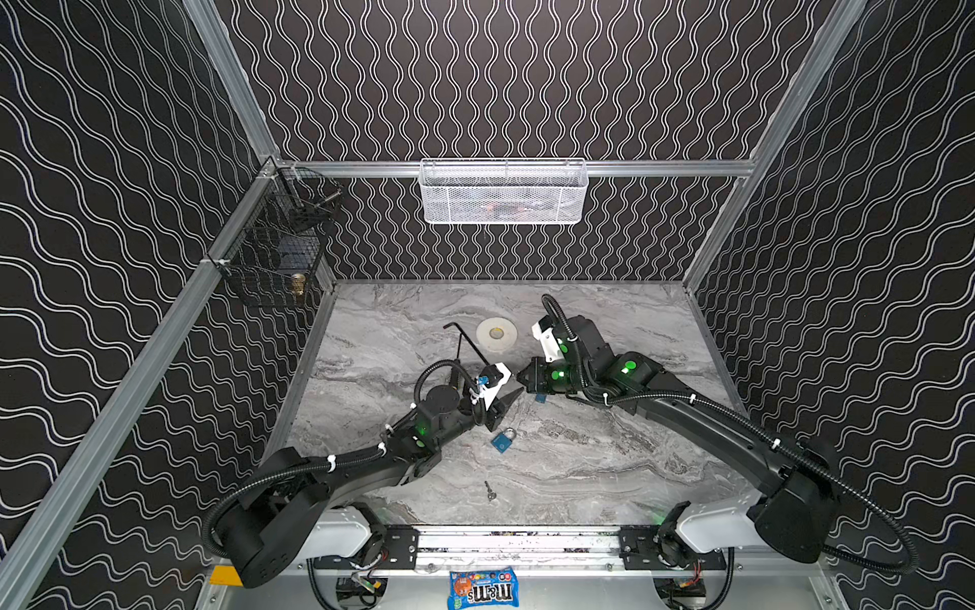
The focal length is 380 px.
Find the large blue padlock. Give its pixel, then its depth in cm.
(504, 440), 88.9 cm
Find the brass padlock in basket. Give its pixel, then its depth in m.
(297, 278), 0.823 m
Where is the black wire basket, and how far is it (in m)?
(274, 258), 0.952 m
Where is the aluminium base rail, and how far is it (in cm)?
(441, 549), 77.0 cm
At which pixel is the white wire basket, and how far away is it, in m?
(522, 192), 0.617 m
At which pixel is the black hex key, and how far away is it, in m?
(453, 324), 1.117 m
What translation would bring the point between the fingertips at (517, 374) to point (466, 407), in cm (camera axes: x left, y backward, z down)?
9.9, 7.5, 5.1
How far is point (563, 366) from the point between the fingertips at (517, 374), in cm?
14.4
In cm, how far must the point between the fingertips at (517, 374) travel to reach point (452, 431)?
17.9
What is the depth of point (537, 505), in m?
0.813
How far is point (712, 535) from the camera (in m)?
0.580
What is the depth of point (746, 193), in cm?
98.1
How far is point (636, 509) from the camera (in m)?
0.812
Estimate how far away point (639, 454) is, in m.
0.881
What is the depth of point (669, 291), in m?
1.205
